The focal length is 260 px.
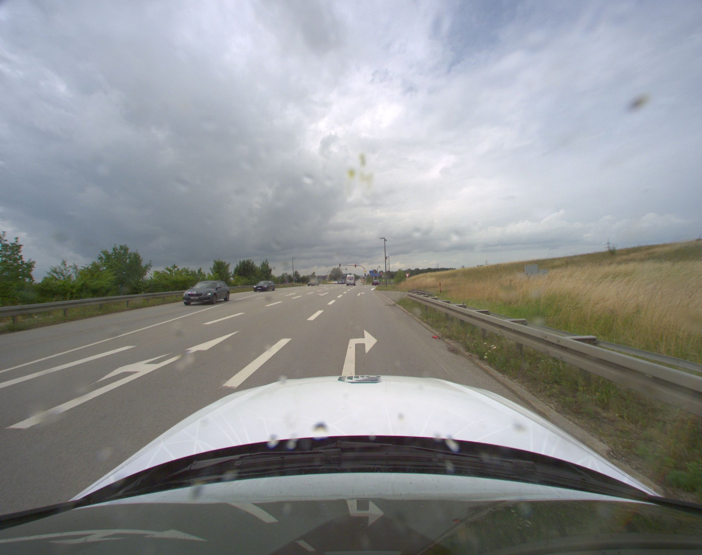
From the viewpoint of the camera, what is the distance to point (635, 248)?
4297cm

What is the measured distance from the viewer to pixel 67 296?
53.6ft

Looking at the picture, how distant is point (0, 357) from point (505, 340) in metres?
10.2

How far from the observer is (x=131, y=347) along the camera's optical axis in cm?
631

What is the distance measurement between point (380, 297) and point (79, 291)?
68.0 feet

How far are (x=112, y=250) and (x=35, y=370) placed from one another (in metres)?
22.6

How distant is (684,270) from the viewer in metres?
13.3

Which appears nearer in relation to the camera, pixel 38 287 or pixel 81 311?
pixel 81 311

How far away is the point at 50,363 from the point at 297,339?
4.76m

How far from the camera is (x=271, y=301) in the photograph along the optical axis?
20.1 meters

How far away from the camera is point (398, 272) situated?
4629 cm

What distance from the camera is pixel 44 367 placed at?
487 cm

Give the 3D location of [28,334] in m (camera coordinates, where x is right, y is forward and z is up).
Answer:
(-10.21, 8.20, -1.81)

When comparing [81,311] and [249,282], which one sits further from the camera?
[249,282]

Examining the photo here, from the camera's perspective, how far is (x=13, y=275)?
1434cm

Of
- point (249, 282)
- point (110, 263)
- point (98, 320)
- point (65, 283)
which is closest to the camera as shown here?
point (98, 320)

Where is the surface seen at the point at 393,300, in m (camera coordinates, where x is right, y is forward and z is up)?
(2.66, 18.71, -1.70)

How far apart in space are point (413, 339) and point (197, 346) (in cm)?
527

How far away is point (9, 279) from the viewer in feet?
47.6

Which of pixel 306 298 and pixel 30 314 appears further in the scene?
pixel 306 298

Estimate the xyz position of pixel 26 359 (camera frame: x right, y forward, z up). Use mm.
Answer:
(-6854, 5460, -1717)

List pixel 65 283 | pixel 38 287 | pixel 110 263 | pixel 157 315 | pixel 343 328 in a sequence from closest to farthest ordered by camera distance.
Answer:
pixel 343 328
pixel 157 315
pixel 38 287
pixel 65 283
pixel 110 263

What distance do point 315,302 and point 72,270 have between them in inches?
696
